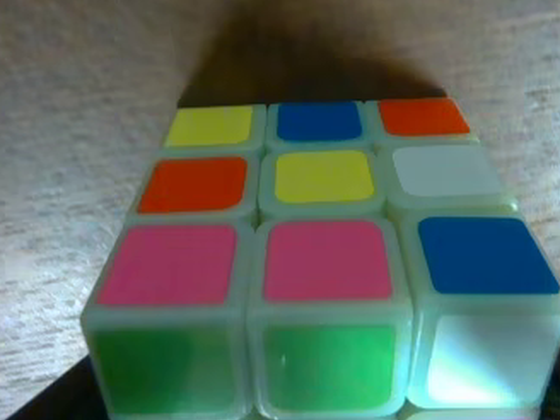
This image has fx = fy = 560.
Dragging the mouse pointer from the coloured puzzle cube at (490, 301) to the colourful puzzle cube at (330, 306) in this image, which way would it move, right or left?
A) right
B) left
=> B
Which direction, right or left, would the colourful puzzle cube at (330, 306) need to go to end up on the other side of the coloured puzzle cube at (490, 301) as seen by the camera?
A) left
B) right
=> B
